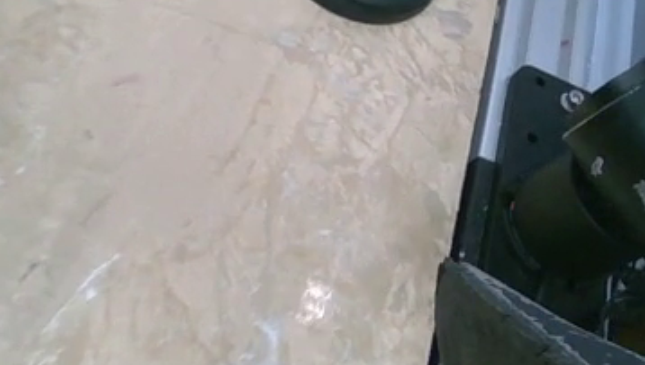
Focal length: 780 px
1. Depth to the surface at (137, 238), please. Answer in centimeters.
about 35.2 cm
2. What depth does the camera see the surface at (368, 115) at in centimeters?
about 42.7 cm
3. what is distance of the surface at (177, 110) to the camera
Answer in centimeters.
about 38.4 cm
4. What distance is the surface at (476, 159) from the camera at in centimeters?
about 44.0 cm
